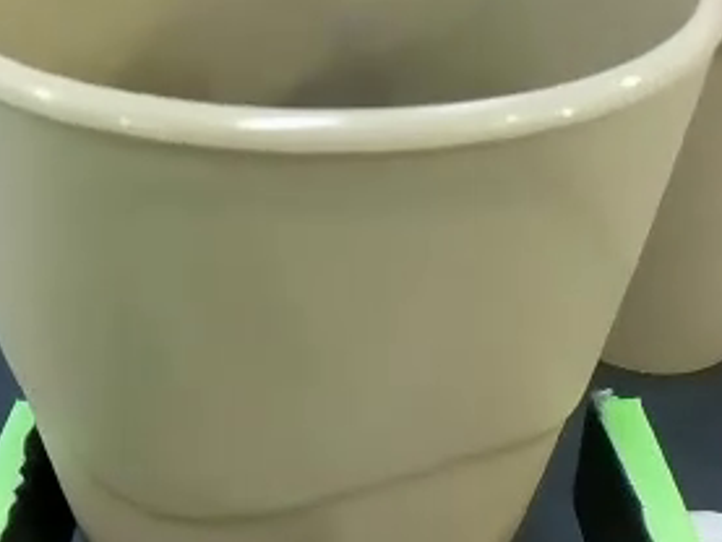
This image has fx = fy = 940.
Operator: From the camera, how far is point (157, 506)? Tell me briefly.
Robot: Point (157, 506) sits 10 cm from the camera.
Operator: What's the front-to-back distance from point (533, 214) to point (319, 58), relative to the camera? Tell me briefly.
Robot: Point (319, 58) is farther from the camera than point (533, 214) by 5 cm.
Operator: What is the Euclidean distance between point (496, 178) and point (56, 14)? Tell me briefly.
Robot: Going straight from point (496, 178) to point (56, 14) covers 6 cm.
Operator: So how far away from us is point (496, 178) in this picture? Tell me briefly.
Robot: The distance between the lens and point (496, 178) is 6 cm.
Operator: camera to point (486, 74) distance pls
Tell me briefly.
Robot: From the lens, point (486, 74) is about 11 cm away.
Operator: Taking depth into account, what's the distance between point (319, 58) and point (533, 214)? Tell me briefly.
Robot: The direct distance between point (319, 58) and point (533, 214) works out to 6 cm.
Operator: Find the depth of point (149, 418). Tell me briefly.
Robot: Point (149, 418) lies at roughly 9 cm from the camera.
